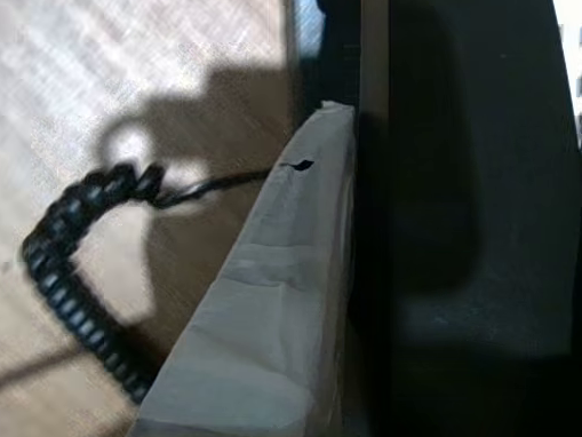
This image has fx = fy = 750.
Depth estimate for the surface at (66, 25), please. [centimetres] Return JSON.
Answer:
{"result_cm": 27.9}
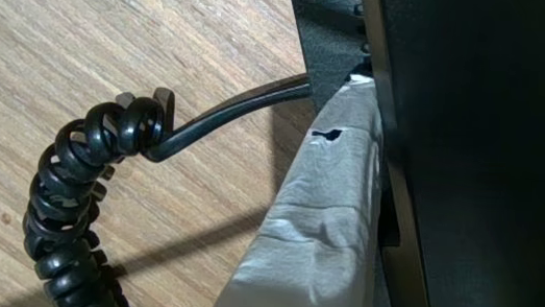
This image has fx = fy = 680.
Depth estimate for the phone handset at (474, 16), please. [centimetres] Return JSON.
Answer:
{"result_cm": 11.6}
